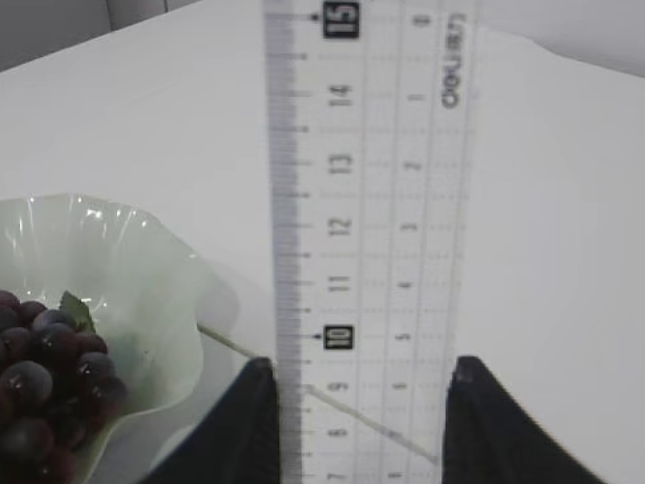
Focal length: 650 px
Q1. Does the gap between the lens and the spot at (520, 438) exceed 14 cm? Return JSON.
A1. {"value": false}

Q2. Does the gap between the lens and the spot at (346, 75) exceed 4 cm? Return JSON.
A2. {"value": true}

Q3. Does the gap between the lens and the spot at (132, 51) exceed 30 cm? Return JSON.
A3. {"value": true}

Q4. Does the gap between the lens and the spot at (81, 269) exceed 100 cm? Return JSON.
A4. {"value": false}

